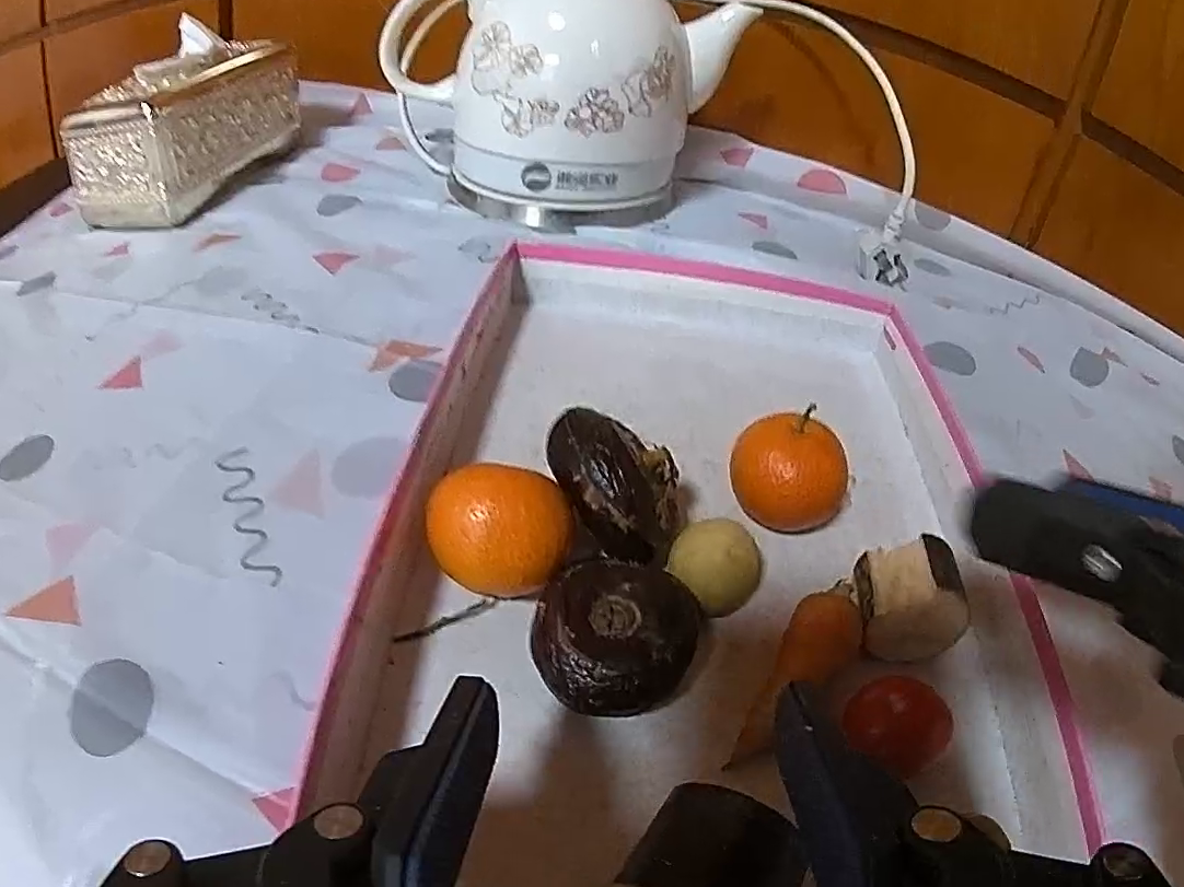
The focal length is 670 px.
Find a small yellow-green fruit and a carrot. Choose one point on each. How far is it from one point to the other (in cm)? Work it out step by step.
Small yellow-green fruit: pixel (714, 564), depth ≈ 18.5 cm
Carrot: pixel (812, 641), depth ≈ 17.5 cm
Difference across the image ≈ 3.3 cm
Depth difference = 18.5 − 17.5 = 1.0 cm
Total distance = √(difference across the image² + depth difference²) = √(3.3² + 1.0²) = 3.4 cm
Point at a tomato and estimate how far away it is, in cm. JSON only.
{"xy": [897, 723], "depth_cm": 15.4}
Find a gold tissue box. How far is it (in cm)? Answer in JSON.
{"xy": [186, 130], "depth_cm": 31.5}
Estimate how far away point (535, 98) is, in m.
0.319
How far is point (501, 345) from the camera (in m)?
0.277
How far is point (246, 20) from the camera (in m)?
0.444
